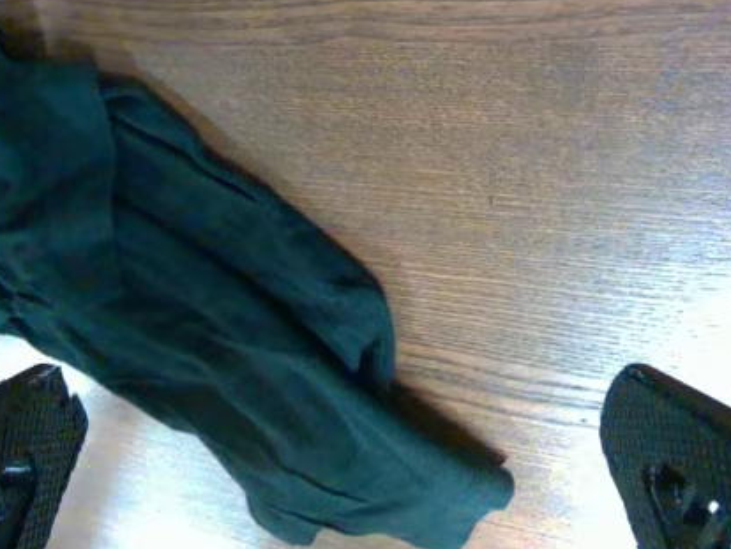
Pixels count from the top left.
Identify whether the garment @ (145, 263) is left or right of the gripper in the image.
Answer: left
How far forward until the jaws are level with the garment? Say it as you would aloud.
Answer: one hundred ninety millimetres
